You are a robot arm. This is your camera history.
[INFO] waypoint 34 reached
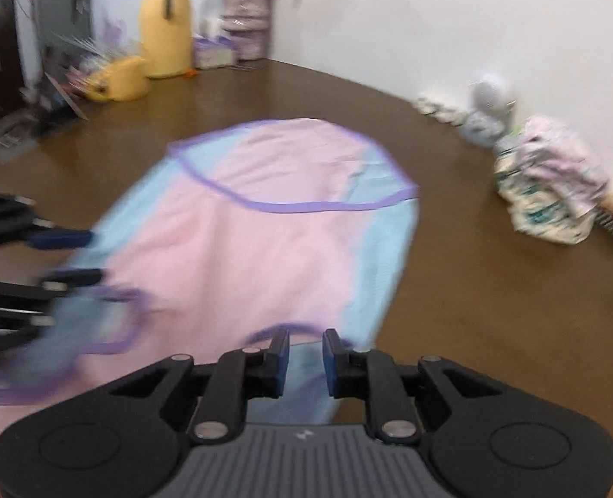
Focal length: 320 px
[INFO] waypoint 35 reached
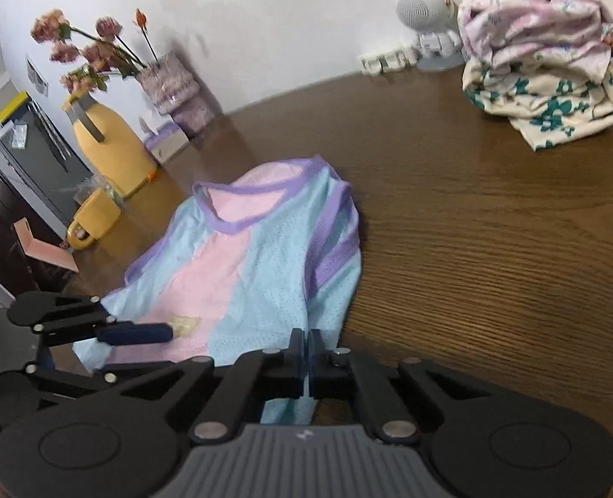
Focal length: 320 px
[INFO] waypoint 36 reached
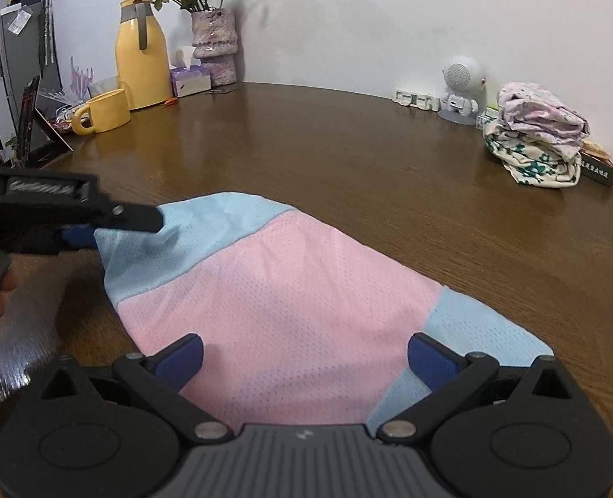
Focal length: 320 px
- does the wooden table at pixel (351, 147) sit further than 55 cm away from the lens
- No
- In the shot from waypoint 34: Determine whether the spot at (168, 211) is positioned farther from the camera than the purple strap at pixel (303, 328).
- Yes
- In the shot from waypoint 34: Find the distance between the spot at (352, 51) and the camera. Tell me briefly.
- The spot at (352, 51) sits about 67.4 cm away.
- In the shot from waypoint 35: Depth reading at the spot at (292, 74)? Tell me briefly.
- It's roughly 62.6 cm from the lens.
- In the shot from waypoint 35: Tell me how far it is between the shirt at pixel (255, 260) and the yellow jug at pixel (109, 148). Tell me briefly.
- 67.0 cm
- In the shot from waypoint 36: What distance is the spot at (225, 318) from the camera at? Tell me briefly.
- Depth: 19.1 cm.
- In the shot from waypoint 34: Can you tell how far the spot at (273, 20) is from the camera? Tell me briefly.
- It's roughly 78.0 cm from the lens.
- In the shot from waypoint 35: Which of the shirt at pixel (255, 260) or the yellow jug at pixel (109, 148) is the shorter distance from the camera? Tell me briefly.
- That's the shirt.
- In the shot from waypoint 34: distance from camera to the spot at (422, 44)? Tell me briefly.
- It's 55.0 cm away.
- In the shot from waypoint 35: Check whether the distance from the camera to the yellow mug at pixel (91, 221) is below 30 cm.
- No
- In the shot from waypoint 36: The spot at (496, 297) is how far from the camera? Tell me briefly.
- I'd say 20.5 cm.
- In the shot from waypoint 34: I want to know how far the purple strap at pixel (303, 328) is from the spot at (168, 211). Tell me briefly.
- About 18.6 cm apart.
